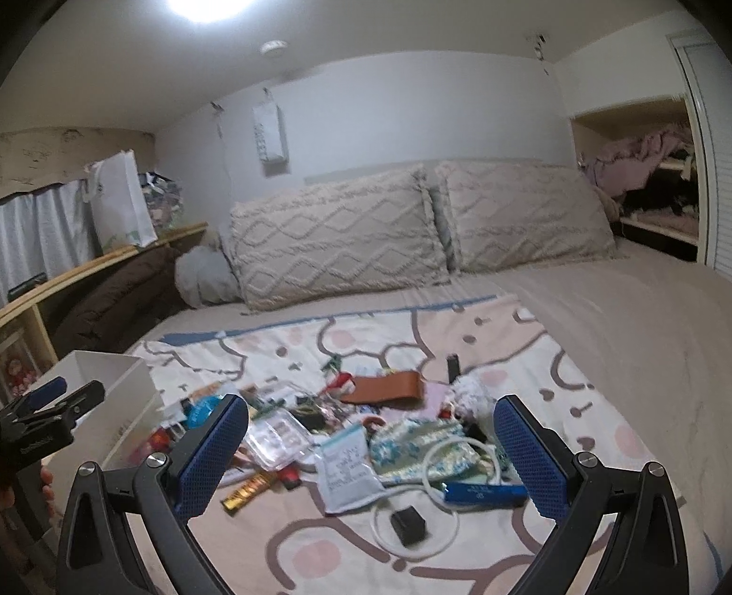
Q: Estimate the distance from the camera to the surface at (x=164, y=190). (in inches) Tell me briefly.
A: About 36.1 in.
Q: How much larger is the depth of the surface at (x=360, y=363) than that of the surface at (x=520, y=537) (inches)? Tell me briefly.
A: Looks like 12.9 in.
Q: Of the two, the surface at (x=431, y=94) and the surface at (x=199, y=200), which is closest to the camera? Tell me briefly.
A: Closer: the surface at (x=431, y=94)
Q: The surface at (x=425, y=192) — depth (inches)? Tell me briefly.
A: It's about 34.6 in away.
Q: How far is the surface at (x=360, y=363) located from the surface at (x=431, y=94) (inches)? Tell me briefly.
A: ~48.7 in
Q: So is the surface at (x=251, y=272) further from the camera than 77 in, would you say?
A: no
